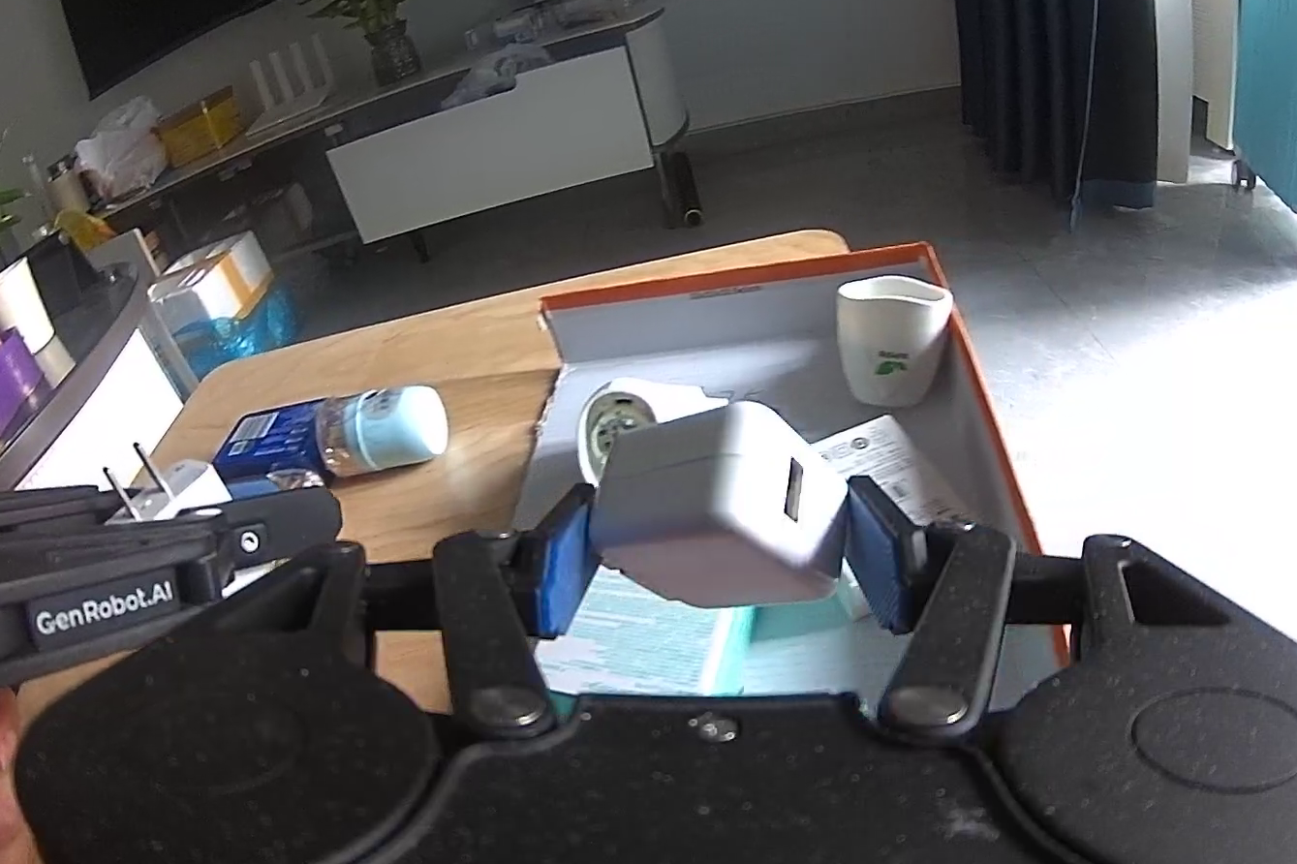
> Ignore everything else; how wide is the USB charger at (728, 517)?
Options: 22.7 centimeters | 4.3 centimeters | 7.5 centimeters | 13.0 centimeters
4.3 centimeters
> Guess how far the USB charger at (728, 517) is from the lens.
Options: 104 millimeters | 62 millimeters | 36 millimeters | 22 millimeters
104 millimeters
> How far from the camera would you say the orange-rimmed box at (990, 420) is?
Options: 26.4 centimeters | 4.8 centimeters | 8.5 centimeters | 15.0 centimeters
26.4 centimeters
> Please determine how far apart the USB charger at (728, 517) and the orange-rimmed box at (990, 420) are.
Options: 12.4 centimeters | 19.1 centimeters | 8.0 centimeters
19.1 centimeters
